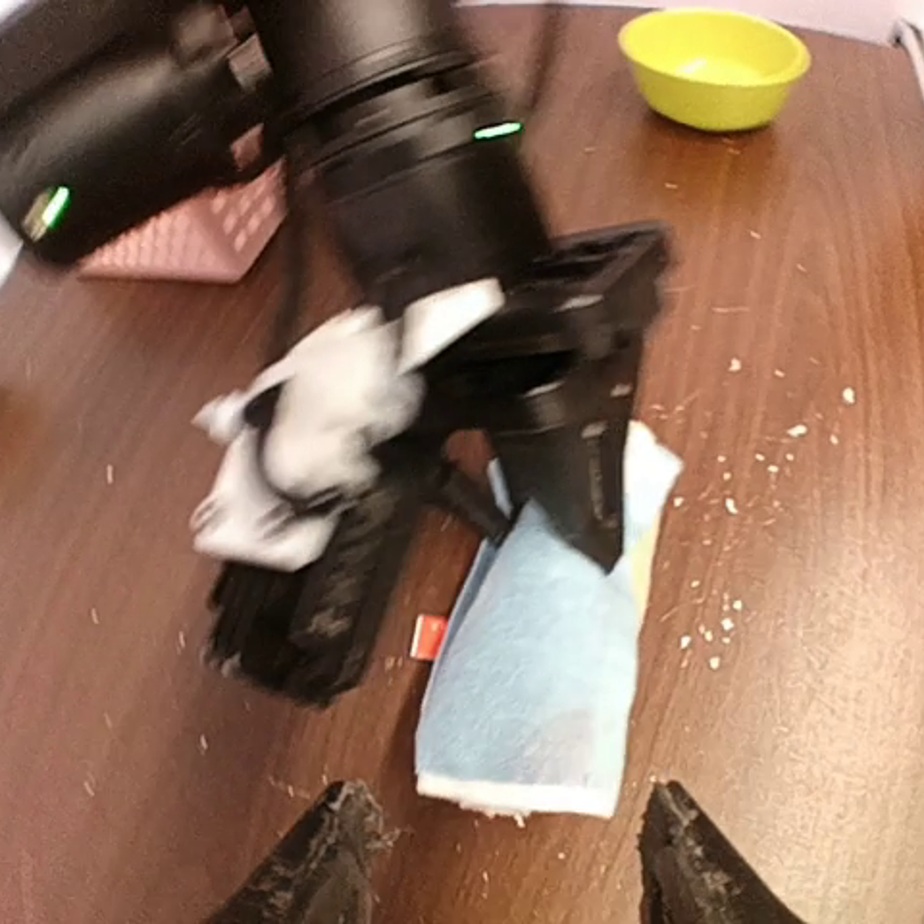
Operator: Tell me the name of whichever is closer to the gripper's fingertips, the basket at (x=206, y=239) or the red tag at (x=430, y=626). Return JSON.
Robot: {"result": "red tag"}
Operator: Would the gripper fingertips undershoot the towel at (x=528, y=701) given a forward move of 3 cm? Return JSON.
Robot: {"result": true}
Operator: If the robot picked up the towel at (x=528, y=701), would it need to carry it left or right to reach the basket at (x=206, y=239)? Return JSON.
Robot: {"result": "left"}
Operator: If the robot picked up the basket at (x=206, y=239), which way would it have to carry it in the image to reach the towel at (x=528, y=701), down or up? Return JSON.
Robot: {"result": "down"}
